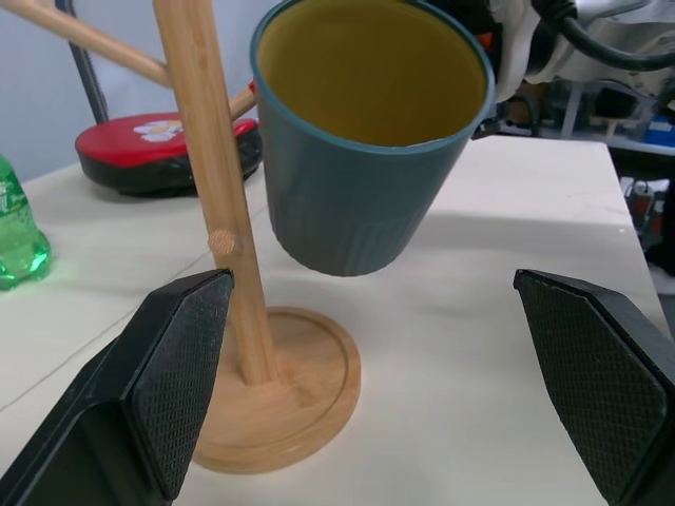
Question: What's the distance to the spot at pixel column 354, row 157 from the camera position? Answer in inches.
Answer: Looks like 5.3 in.

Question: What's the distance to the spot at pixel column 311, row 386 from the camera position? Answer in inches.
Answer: Looks like 9.7 in.

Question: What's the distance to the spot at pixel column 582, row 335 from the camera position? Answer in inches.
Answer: Looks like 2.9 in.

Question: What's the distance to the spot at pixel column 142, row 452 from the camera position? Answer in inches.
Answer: Looks like 2.4 in.

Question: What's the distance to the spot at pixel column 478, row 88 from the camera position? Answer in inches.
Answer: Looks like 6.1 in.

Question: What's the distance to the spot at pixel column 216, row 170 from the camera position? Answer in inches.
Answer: Looks like 7.0 in.

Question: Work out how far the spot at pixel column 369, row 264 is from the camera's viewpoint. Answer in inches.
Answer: 8.2 in from the camera.

